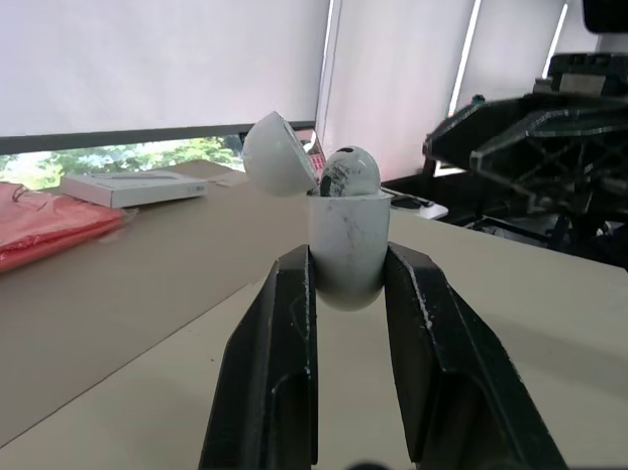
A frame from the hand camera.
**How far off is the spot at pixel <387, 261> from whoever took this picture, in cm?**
9.4 centimeters

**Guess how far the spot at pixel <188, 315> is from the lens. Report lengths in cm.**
32.8 centimeters

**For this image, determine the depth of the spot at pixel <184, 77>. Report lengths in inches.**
33.6 inches

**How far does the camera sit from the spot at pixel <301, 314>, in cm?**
6.8 centimeters

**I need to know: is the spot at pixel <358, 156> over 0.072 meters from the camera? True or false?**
true

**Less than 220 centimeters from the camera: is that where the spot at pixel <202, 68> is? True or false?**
true

